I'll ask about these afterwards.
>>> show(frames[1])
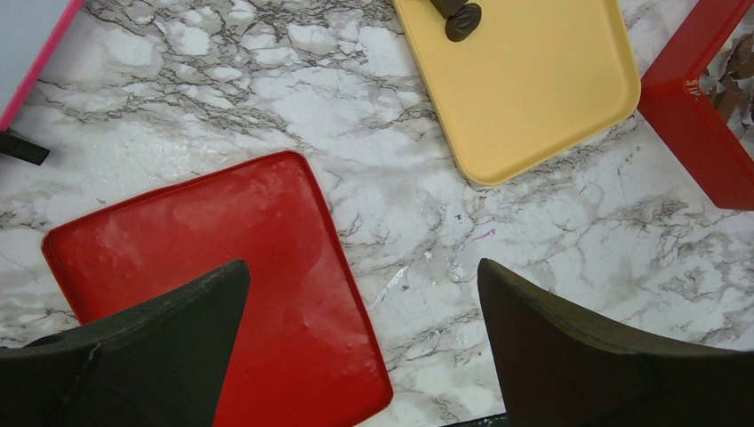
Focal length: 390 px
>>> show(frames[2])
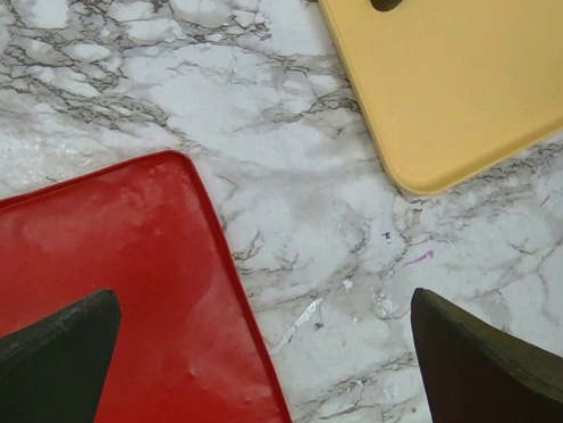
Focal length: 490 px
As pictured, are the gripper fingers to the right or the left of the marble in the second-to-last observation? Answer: right
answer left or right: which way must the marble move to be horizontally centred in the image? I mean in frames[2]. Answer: right
